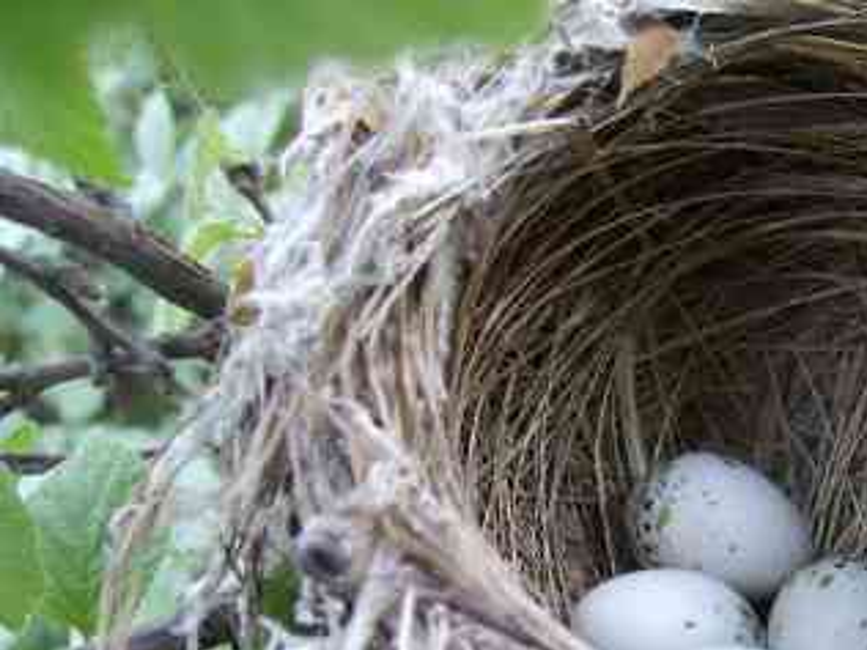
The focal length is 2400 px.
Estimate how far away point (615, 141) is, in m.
0.22
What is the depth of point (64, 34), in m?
0.10
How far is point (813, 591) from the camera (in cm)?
22.9
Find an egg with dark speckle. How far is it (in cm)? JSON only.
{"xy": [662, 618], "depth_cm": 22.1}
